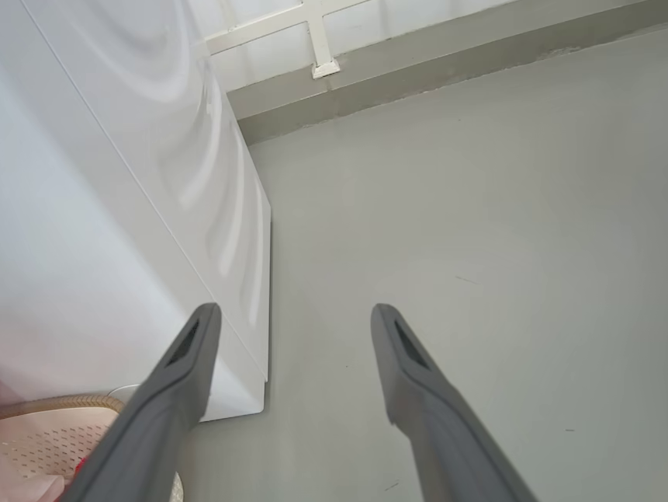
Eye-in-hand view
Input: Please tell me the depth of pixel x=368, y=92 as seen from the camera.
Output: 94cm
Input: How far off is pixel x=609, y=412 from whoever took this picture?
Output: 39cm
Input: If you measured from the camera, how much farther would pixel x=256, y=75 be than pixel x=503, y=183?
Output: 37cm
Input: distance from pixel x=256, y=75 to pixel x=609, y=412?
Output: 101cm
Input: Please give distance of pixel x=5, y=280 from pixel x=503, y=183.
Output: 66cm
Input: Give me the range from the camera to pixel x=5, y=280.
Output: 25cm
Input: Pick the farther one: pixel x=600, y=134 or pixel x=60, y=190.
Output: pixel x=600, y=134
